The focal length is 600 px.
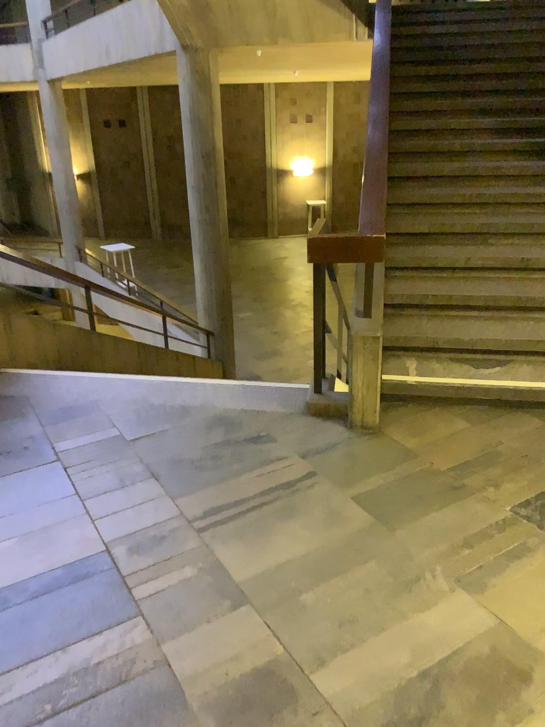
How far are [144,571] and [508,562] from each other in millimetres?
1213

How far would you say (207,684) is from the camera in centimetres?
161

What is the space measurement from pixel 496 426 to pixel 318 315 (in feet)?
3.29

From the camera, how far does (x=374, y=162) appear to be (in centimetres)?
302

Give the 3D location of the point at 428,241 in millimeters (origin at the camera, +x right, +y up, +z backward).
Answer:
(1034, 750, -3947)

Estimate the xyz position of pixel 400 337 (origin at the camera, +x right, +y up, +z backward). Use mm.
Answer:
(726, 99, -3381)

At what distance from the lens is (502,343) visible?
3266 millimetres

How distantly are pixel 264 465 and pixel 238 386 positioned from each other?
0.82 metres

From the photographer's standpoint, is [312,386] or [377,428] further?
[312,386]

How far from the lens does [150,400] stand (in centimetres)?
320

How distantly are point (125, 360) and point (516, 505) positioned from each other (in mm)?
2708

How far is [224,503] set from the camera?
2354mm

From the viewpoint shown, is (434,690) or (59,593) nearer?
(434,690)

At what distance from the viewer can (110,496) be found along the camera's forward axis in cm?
239

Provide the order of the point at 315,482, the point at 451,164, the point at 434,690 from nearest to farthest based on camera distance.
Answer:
the point at 434,690 → the point at 315,482 → the point at 451,164

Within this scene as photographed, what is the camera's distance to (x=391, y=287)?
3723mm

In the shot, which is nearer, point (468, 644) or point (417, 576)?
point (468, 644)

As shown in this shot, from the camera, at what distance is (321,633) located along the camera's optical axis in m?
1.75

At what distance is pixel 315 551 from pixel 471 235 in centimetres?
267

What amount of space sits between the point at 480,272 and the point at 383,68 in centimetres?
146

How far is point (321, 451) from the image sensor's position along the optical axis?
2.69m

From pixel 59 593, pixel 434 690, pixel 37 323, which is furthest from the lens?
pixel 37 323

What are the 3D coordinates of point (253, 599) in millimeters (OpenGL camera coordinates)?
(-59, -765, -1887)
